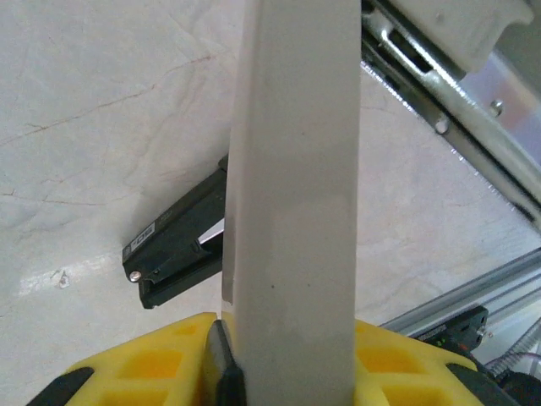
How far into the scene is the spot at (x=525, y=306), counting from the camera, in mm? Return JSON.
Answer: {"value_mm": 505}
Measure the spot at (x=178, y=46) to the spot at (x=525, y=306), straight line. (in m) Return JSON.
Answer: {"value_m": 0.603}
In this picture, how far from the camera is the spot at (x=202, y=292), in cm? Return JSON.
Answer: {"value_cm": 24.7}
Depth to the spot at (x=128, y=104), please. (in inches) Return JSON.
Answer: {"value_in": 7.2}
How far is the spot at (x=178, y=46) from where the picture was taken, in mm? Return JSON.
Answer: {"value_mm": 183}
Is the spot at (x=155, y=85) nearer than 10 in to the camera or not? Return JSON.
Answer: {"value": true}
